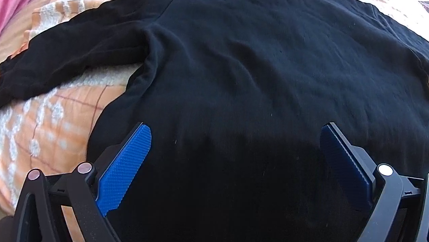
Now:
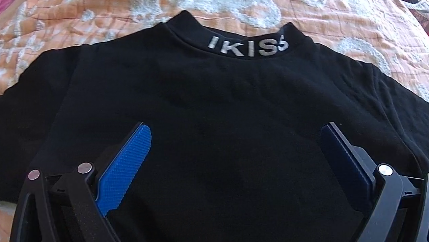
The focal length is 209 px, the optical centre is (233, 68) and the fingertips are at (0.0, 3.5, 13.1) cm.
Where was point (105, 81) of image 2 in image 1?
out of view
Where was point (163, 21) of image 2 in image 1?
out of view
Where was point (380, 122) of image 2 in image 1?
[381, 30]
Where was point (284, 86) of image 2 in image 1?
[316, 2]
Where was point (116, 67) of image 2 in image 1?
out of view
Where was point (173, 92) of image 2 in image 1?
out of view
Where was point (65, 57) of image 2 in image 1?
out of view
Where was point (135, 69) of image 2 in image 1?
out of view
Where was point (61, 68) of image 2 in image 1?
out of view
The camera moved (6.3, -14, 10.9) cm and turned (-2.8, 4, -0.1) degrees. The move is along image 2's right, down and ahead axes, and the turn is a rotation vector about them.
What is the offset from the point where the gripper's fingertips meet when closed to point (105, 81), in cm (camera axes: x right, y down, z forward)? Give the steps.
Same point in image 1: out of view, so can't triangulate
Estimated depth ≈ 17.2 cm
Right of the camera ≈ -12.3 cm
Down from the camera ≈ 1.2 cm
Offset = (right, down, depth) − fingertips = (-12.3, 1.2, 17.2) − (0.0, 3.5, 13.1) = (-12.3, -2.3, 4.1) cm
If I closed now, would that point be between the fingertips? no
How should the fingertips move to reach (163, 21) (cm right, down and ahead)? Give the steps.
Same point in image 1: out of view, so can't triangulate
Estimated depth ≈ 25.0 cm
Right of the camera ≈ -8.9 cm
Down from the camera ≈ -6.0 cm
Offset = (right, down, depth) − fingertips = (-8.9, -6.0, 25.0) − (0.0, 3.5, 13.1) = (-8.9, -9.5, 11.9) cm
If I closed now, would that point be between the fingertips? no
